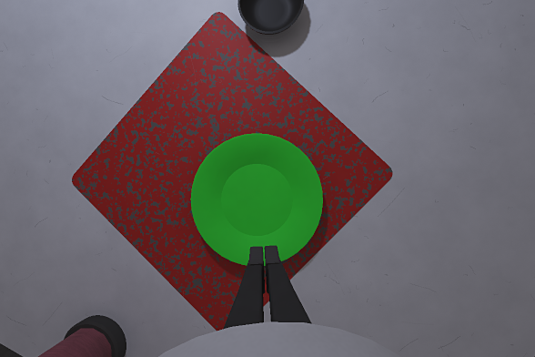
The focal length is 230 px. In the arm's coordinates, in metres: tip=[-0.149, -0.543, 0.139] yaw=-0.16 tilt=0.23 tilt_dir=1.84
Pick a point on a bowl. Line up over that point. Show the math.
Bowl: at (270, 5)
Where the gripper would land: (275, 222)
Offset right in the image ≈ 0.008 m, after correcting for the viewing angle (in raw pixels, the point is left of the landing spot)
Offset up in the image ≈ 0.306 m
Image right, in the arm's axes = (cos(yaw), sin(yaw)) = (cos(-0.16), sin(-0.16)) = (0.987, -0.159)
Image up, in the arm's axes = (-sin(yaw), cos(yaw)) = (0.159, 0.987)
Move = offset right × image right + offset up × image up = 0.008 × (0.987, -0.159) + 0.306 × (0.159, 0.987) = (0.057, 0.301) m
New position = tip + move = (-0.149, -0.543) + (0.057, 0.301) = (-0.092, -0.242) m
Distance to move = √(0.057² + 0.301²) = 0.306 m
Lined up already (within 0.02 m)? 0.306 ≥ 0.02, so no
